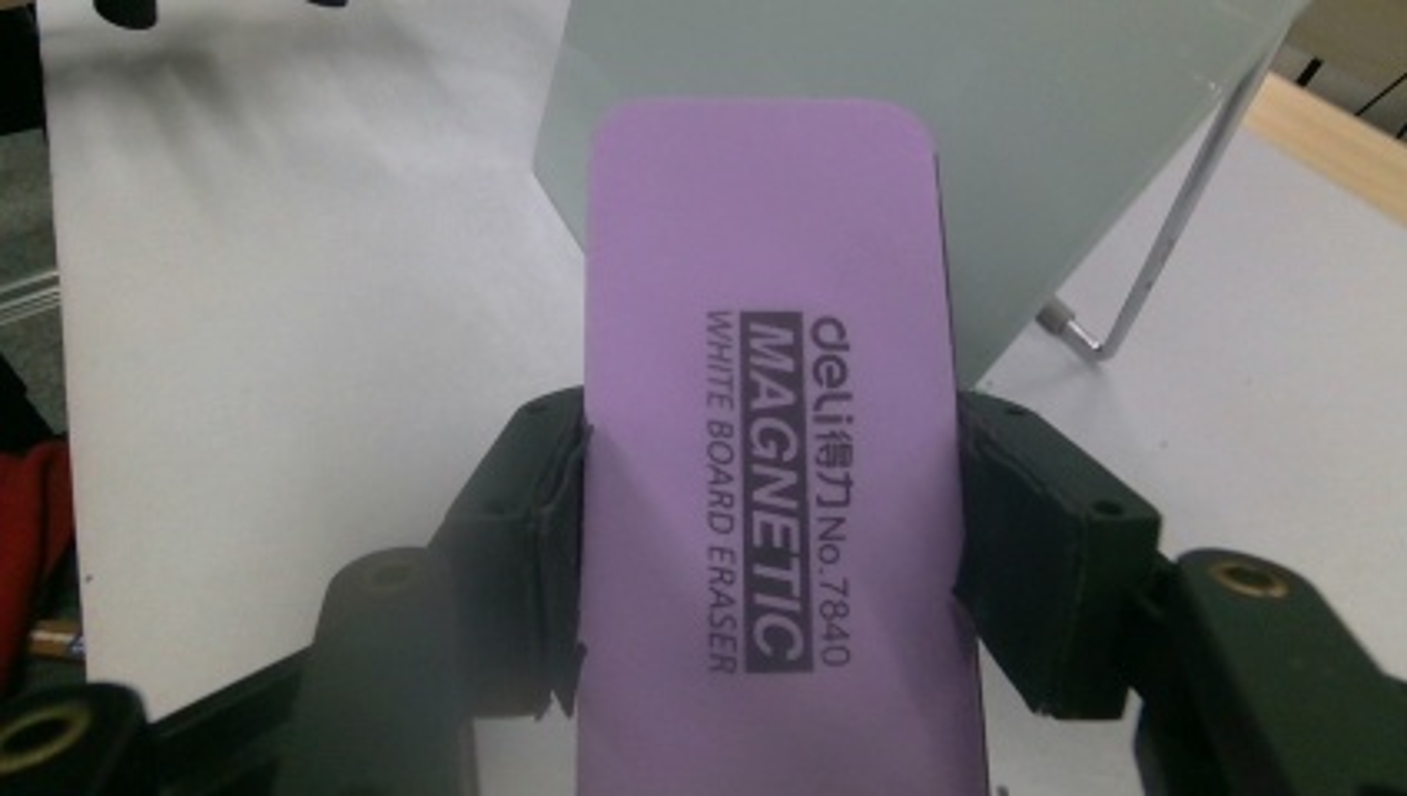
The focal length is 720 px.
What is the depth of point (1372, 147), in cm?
37.3
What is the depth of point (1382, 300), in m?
0.29
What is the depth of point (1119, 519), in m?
0.07
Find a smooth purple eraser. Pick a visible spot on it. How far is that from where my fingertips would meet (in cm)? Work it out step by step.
Where the fingertips would meet: at (759, 439), depth ≈ 11.2 cm
Smooth purple eraser: at (778, 671), depth ≈ 8.3 cm
Forward = object depth − fingertip depth = 8.3 − 11.2 = -2.9 cm
Right of the fingertips ≈ 0.0 cm
Down from the fingertips ≈ 2.5 cm
Total distance = √(forward² + right² + down²) = √((-2.9)² + 0.0² + 2.5²) = 3.8 cm
